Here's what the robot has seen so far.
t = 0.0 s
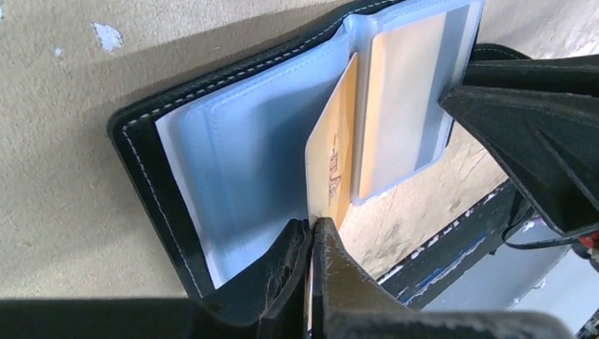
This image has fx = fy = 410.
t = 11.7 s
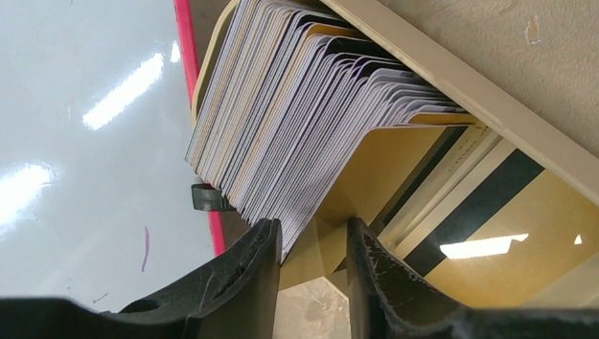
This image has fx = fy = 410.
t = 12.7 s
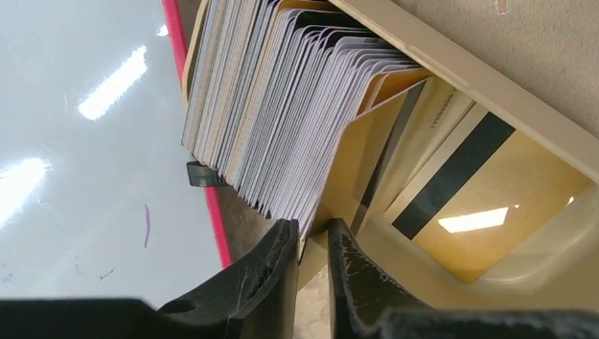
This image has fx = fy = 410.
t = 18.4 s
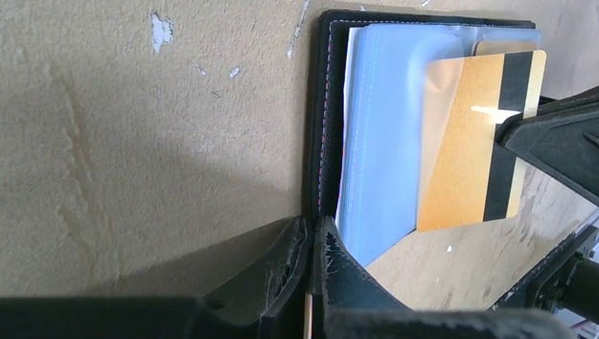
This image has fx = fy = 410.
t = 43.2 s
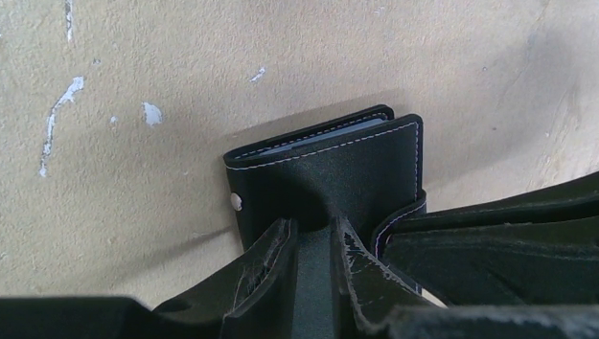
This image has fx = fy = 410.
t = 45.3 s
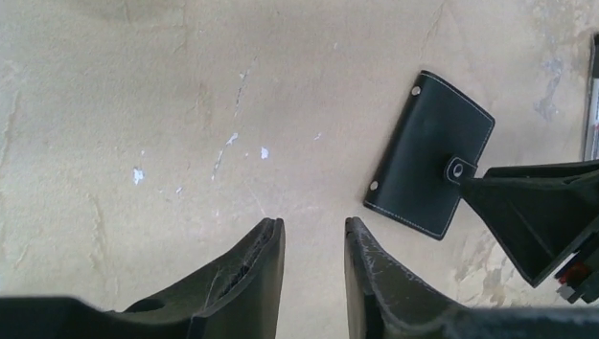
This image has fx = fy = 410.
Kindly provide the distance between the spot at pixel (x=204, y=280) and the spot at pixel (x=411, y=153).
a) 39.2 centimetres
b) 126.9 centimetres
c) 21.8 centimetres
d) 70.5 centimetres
c) 21.8 centimetres
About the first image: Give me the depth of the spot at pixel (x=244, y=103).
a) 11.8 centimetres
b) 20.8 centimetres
a) 11.8 centimetres
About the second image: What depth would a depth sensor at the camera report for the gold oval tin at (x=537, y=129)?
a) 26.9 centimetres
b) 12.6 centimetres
b) 12.6 centimetres
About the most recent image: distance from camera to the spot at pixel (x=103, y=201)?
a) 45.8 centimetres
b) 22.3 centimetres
b) 22.3 centimetres
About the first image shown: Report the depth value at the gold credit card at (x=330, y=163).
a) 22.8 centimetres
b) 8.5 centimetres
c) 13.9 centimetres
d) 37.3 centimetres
c) 13.9 centimetres
